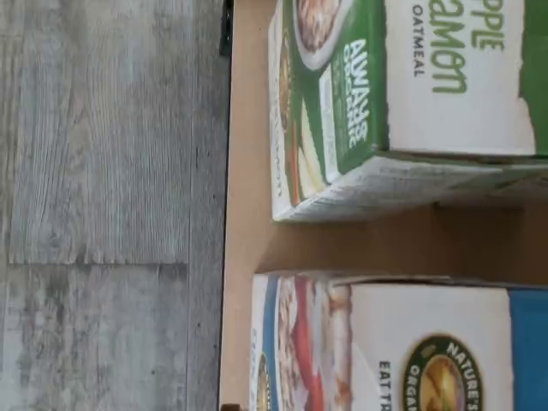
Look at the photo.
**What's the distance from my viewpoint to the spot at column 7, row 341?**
0.38m

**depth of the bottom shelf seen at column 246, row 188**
0.33m

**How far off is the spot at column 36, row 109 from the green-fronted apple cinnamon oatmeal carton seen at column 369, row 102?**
0.35m

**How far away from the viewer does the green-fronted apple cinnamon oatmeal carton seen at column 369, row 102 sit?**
0.14m

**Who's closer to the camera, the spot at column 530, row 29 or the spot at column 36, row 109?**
the spot at column 530, row 29

